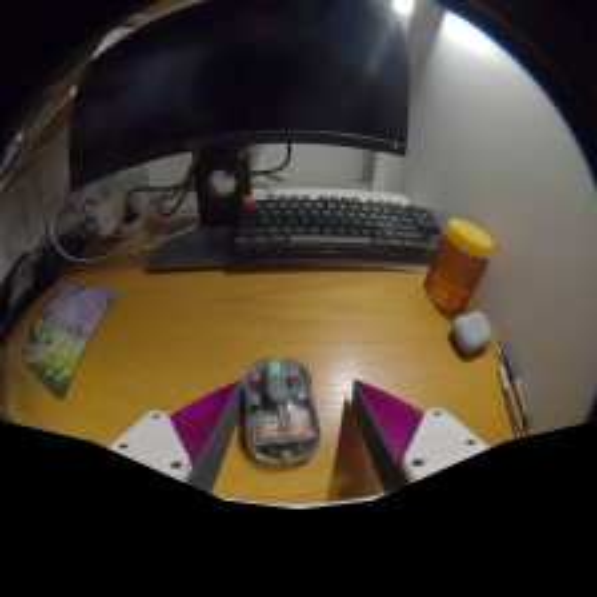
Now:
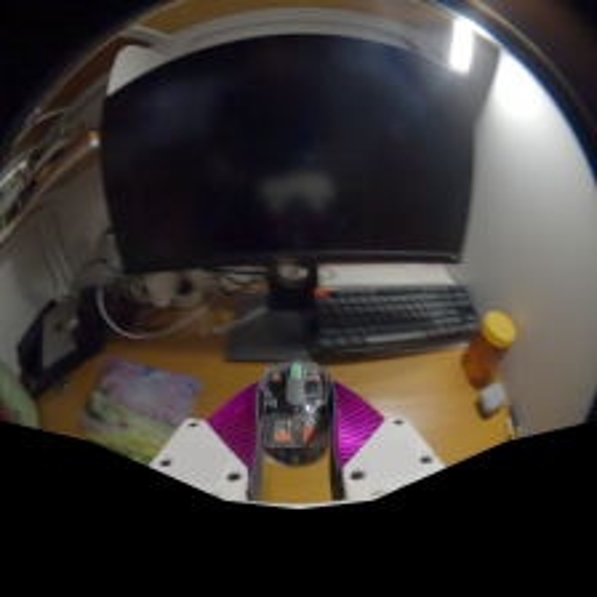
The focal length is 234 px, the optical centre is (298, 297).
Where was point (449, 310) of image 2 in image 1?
[404, 225]
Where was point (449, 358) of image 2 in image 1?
[406, 280]
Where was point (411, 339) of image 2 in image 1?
[351, 245]
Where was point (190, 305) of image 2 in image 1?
[132, 234]
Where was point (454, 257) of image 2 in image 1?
[399, 146]
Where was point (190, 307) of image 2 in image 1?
[132, 236]
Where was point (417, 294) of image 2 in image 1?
[363, 205]
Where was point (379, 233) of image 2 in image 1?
[294, 112]
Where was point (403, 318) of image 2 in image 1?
[342, 223]
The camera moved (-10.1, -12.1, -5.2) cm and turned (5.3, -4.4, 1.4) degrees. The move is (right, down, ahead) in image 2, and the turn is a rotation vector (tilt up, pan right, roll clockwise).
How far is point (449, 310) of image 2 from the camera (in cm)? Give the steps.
In image 1: (404, 225)
Lens distortion: too large to triangulate
Estimated depth ≈ 40.2 cm
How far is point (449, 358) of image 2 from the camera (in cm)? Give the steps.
In image 1: (406, 280)
Lens distortion: too large to triangulate
Estimated depth ≈ 37.8 cm
